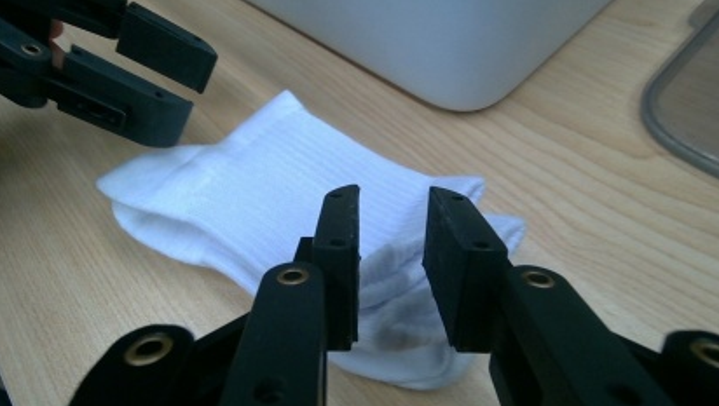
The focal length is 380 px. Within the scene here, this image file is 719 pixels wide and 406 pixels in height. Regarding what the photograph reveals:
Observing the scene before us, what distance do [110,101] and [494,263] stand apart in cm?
15.1

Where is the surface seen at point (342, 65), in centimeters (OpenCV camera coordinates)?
(-1.0, -8.4, 23.1)

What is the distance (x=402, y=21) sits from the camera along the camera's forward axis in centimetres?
17.9

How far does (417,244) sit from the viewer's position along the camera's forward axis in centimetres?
15.1

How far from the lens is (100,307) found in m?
0.157

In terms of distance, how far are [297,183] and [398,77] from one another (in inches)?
3.22

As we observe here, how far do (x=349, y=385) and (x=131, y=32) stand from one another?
17.1cm

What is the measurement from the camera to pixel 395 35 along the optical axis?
7.41 inches

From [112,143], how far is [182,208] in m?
0.078

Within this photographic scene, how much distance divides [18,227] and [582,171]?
0.270m

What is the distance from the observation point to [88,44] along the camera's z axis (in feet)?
0.844

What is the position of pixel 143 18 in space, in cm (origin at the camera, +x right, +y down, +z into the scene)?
(-9.3, -8.0, 16.3)

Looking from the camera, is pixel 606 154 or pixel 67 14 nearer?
pixel 67 14

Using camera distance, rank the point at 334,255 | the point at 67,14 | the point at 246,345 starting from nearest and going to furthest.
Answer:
the point at 246,345, the point at 334,255, the point at 67,14

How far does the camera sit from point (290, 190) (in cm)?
17.7

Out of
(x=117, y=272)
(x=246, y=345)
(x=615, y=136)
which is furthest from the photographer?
(x=615, y=136)

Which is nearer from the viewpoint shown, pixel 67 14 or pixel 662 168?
pixel 67 14

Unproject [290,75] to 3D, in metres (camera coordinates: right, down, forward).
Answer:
(-0.041, -0.077, 0.229)

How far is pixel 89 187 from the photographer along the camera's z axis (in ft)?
0.627

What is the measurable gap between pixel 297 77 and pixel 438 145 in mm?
97

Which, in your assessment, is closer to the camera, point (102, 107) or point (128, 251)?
point (102, 107)

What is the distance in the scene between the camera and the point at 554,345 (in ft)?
0.177

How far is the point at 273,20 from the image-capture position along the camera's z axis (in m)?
0.261
